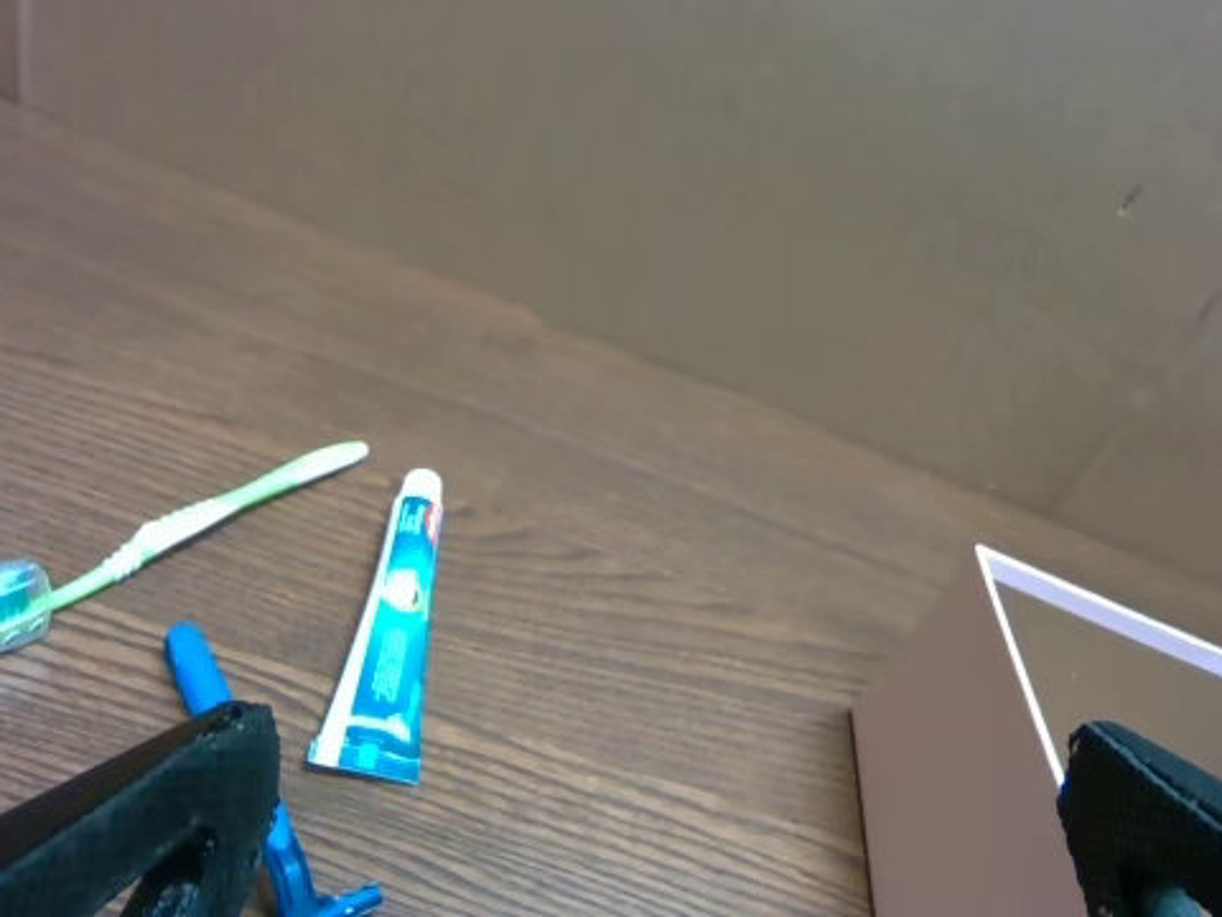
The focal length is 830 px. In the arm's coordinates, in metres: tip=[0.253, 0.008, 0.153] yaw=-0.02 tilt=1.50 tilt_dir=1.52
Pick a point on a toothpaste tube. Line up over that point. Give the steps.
Toothpaste tube: at (367, 742)
Where the gripper would land: below the image
Offset right in the image ≈ -0.034 m
Offset up in the image ≈ 0.113 m
Image right, in the arm's axes = (cos(yaw), sin(yaw)) = (cos(-0.02), sin(-0.02)) = (1.000, -0.020)
Image up, in the arm's axes = (-sin(yaw), cos(yaw)) = (0.020, 1.000)
Move = offset right · image right + offset up · image up = -0.034 · (1.000, -0.020) + 0.113 · (0.020, 1.000) = (-0.032, 0.114) m
Goal = tip + move = (0.253, 0.008) + (-0.032, 0.114) = (0.221, 0.122) m
Distance to move = √((-0.032)² + 0.114²) = 0.118 m
Lined up before moving (within 0.02 m)? 0.118 ≥ 0.02, so no
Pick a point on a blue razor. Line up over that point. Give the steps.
Blue razor: at (192, 661)
Where the gripper would land: below the image
Offset right in the image ≈ -0.092 m
Offset up in the image ≈ 0.122 m
Image right, in the arm's axes = (cos(yaw), sin(yaw)) = (cos(-0.02), sin(-0.02)) = (1.000, -0.020)
Image up, in the arm's axes = (-sin(yaw), cos(yaw)) = (0.020, 1.000)
Move = offset right · image right + offset up · image up = -0.092 · (1.000, -0.020) + 0.122 · (0.020, 1.000) = (-0.090, 0.124) m
Goal = tip + move = (0.253, 0.008) + (-0.090, 0.124) = (0.163, 0.132) m
Distance to move = √((-0.090)² + 0.124²) = 0.153 m
Lined up before moving (within 0.02 m)? 0.153 ≥ 0.02, so no
